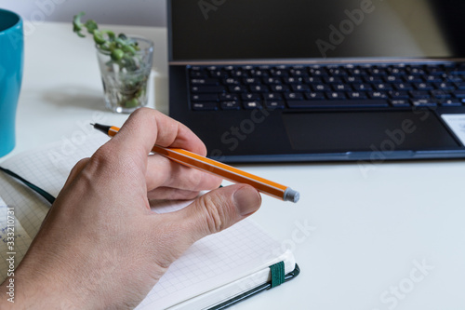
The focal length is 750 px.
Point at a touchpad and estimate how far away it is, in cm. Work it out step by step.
Pixel: (366, 130)
Edge pixels: (286, 130), (458, 143)
Size in the image = √((458 − 286)² + (143 − 130)²) = 172 px
True size ≈ 15.5 cm
Depth = focal length × true size / size in the image = 750 × 15.5 / 172 = 67.6 cm
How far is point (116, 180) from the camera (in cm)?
49.5
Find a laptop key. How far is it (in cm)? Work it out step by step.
Pixel: (337, 103)
Edge pixels: (287, 104), (387, 103)
Size in the image = √((387 − 287)² + (104 − 103)²) = 100 px
True size ≈ 9.3 cm
Depth = focal length × true size / size in the image = 750 × 9.3 / 100 = 69.8 cm
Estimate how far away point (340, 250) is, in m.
0.566
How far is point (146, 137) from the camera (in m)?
0.532
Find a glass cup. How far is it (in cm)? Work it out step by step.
Pixel: (126, 77)
Edge pixels: (115, 112), (139, 37)
Size in the image = √((139 − 115)² + (112 − 37)²) = 79 px
True size ≈ 7.4 cm
Depth = focal length × true size / size in the image = 750 × 7.4 / 79 = 70.3 cm
